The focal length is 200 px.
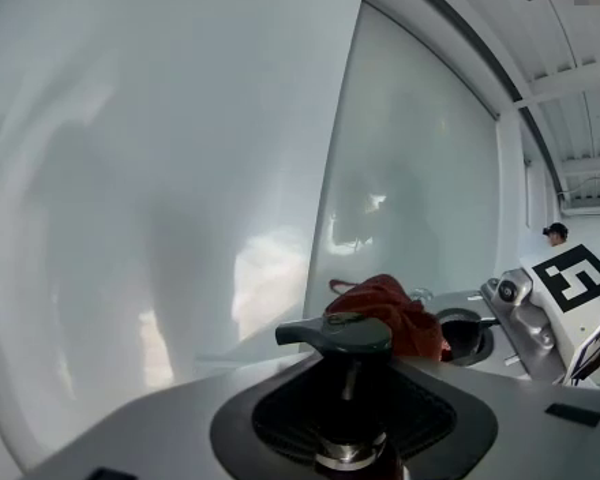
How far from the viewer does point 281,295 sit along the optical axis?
472 millimetres

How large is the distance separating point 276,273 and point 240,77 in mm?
491

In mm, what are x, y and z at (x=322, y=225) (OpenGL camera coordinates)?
(73, 48, -675)

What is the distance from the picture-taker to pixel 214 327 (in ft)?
1.396

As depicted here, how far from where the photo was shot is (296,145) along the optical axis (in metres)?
0.494

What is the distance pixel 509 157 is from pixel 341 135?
5.557 ft

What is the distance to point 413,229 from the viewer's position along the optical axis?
31.98 inches

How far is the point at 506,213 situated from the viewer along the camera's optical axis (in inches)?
44.36

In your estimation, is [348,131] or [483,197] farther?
[483,197]

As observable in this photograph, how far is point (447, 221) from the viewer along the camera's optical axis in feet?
2.960

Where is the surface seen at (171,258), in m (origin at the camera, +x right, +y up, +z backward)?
(-0.267, -0.034, -0.408)

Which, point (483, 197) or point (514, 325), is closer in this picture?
point (514, 325)

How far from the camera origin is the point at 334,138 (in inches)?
27.78

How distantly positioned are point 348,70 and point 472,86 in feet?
4.261

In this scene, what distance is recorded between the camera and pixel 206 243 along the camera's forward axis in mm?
430

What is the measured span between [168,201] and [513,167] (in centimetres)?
220.7

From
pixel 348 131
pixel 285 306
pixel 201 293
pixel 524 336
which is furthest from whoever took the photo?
pixel 348 131

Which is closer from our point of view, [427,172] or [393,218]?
[393,218]

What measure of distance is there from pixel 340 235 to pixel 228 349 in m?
0.478

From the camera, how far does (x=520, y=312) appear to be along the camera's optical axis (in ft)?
0.305

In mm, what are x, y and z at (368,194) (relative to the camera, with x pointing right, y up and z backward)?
(255, 177, -741)

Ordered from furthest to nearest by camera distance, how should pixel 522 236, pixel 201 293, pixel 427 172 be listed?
pixel 522 236 > pixel 427 172 > pixel 201 293

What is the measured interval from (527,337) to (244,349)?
1.624 ft
